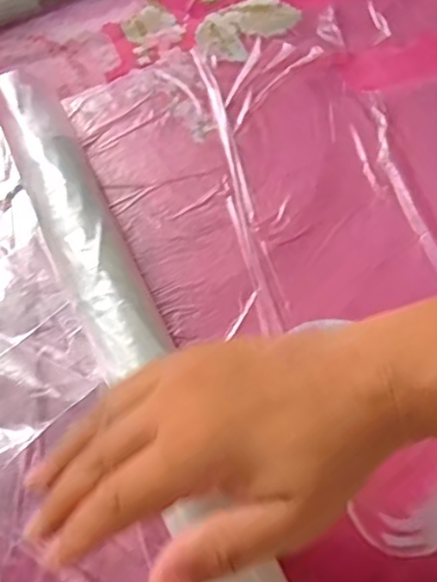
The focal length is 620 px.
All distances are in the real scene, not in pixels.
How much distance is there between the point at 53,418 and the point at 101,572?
81mm

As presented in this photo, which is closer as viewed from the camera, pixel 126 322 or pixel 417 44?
pixel 126 322

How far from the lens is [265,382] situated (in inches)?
8.74

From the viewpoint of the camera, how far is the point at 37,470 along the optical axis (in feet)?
0.822

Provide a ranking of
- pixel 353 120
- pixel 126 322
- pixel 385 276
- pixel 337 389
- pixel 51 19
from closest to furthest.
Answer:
pixel 337 389 < pixel 126 322 < pixel 385 276 < pixel 353 120 < pixel 51 19

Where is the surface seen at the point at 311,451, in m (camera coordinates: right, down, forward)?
(0.031, 0.053, 0.210)

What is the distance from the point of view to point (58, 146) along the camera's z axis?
14.24 inches

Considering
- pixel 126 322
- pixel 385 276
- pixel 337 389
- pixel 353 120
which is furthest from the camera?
pixel 353 120

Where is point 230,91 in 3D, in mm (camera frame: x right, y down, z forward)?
(8, -137, 416)

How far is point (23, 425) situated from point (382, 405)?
8.04 inches

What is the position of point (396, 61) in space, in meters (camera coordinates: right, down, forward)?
(0.123, -0.159, 0.417)

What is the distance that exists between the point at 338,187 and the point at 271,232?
0.175 ft

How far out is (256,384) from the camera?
221 millimetres

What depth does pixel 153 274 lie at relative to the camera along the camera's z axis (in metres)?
0.372

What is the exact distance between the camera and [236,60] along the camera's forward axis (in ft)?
1.403

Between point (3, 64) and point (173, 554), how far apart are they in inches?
14.30

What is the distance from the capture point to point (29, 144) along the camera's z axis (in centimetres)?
36.7

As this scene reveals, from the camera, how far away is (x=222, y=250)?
0.376m

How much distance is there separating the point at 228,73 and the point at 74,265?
0.184 meters

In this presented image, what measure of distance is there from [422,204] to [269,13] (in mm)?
185

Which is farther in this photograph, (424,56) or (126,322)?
(424,56)

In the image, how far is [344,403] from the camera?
21.8 centimetres

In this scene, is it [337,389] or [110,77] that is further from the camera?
[110,77]
